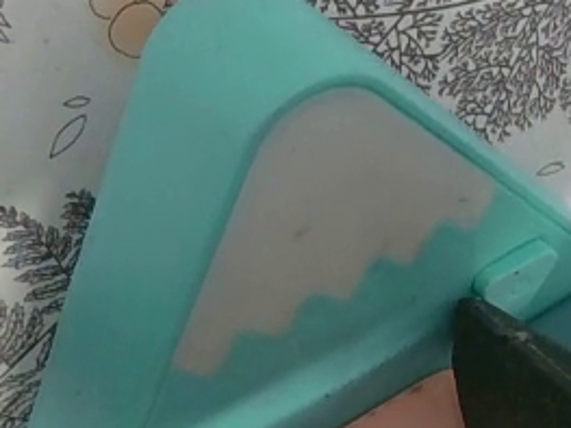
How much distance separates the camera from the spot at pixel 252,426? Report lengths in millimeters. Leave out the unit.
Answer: 135
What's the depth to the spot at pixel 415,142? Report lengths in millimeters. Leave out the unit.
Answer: 119
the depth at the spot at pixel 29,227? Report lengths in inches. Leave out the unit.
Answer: 5.9
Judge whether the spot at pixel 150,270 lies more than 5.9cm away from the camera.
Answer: yes
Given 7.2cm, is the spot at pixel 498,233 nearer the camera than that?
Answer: no
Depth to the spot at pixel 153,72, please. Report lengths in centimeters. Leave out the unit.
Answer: 11.8
